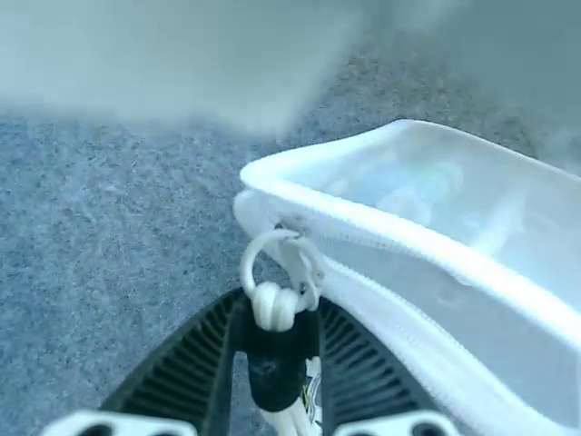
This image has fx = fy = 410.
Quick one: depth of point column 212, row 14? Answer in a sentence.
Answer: The distance from the camera to point column 212, row 14 is 0.349 meters.
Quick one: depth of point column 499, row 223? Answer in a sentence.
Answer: The distance from the camera to point column 499, row 223 is 0.240 meters.
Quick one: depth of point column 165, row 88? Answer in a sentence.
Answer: The distance from the camera to point column 165, row 88 is 0.307 meters.
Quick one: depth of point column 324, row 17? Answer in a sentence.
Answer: The distance from the camera to point column 324, row 17 is 0.350 meters.
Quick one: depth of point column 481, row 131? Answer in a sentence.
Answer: The distance from the camera to point column 481, row 131 is 0.294 meters.
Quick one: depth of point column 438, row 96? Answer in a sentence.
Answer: The distance from the camera to point column 438, row 96 is 0.309 meters.
